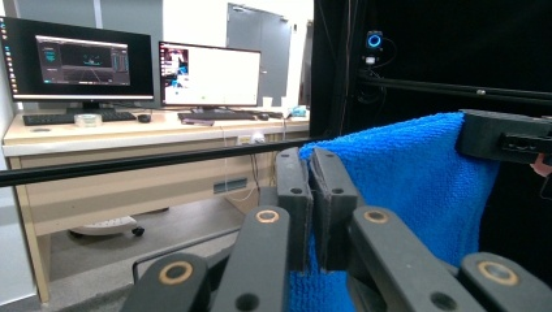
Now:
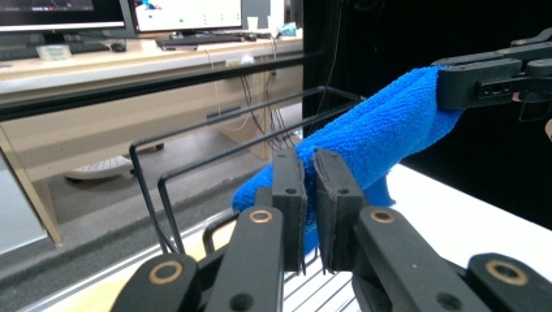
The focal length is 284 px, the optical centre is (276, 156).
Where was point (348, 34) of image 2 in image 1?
[352, 122]
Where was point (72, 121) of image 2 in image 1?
[88, 181]
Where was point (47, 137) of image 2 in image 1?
[63, 194]
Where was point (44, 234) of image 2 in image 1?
[34, 292]
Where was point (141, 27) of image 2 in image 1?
[167, 101]
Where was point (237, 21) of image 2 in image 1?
[253, 101]
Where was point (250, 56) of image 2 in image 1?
[261, 133]
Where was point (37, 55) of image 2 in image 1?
[73, 121]
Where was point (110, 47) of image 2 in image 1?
[136, 117]
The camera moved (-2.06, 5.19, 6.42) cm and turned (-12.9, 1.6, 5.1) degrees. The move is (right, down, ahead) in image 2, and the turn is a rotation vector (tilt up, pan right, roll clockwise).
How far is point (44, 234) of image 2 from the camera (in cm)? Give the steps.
Match in image 1: (34, 292)
Lens distortion: small
Without the rotation = (34, 292) rotated by (12.9, -1.6, -5.1) degrees = (51, 241)
Shift in x = 51 − 44 = 7 px, too small to triangulate
Estimated depth ≈ 118.4 cm
